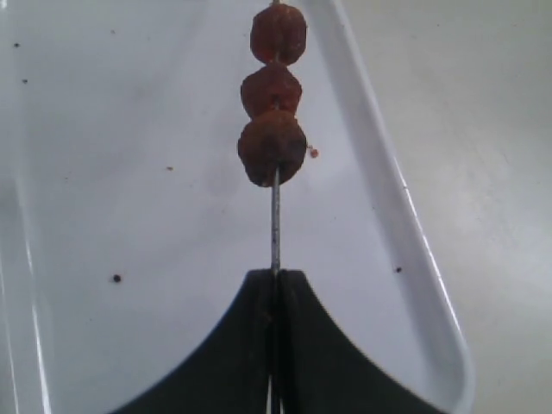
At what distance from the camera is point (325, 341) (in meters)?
0.081

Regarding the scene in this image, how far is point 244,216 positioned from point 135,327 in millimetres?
67

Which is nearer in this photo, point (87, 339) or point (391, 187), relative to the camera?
point (87, 339)

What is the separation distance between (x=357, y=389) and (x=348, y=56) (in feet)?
0.722

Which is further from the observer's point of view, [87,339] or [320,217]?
[320,217]

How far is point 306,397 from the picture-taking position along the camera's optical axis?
0.062 m

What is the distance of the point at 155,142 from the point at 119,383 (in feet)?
0.341

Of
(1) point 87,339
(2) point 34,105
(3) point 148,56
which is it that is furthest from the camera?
(3) point 148,56

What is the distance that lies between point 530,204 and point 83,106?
0.866 feet

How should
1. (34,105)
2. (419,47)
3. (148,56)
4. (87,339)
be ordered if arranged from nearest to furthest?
(87,339) → (34,105) → (148,56) → (419,47)

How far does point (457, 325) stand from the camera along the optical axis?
0.709ft

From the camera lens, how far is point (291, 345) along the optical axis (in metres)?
0.081

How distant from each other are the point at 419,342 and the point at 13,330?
0.586ft

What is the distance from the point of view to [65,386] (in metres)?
0.161

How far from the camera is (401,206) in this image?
23.0cm

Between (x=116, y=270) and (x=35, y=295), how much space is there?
0.098 ft

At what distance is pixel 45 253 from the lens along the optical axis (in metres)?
0.173

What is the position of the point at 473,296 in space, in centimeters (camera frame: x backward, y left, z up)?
(-23.4, -10.9, -6.0)

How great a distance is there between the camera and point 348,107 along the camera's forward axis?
24.6cm

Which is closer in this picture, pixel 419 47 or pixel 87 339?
pixel 87 339

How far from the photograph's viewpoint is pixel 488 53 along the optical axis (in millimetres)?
305

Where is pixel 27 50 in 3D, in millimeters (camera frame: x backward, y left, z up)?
(-199, 114, 63)

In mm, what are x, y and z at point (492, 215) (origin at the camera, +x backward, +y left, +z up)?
(-257, -131, -17)
